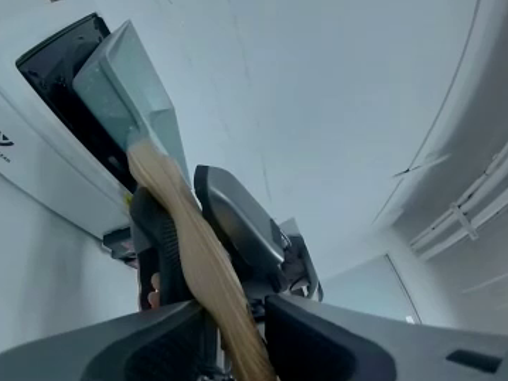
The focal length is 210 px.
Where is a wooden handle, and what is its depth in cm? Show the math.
Position in the image: (212, 281)
Opposite edges: (186, 279), (229, 260)
Size in pixels = √((229 - 186)² + (279 - 260)²) = 47 px
Actual size ≈ 2.1 cm
Distance from the camera = focal length × actual size / size in pixels = 210 × 2.1 / 47 = 9.4 cm
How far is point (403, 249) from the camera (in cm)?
205.4
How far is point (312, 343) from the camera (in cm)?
6.3
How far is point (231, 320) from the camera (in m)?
0.086
